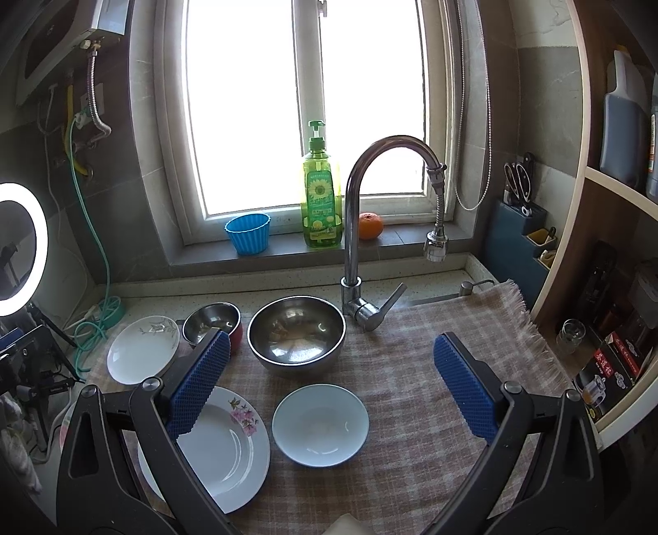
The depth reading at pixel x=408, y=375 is 13.8 inches.
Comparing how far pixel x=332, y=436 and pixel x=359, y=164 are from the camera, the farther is pixel x=359, y=164.
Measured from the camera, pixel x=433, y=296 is 21.4 inches away.
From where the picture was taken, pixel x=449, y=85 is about 19.6 inches away.
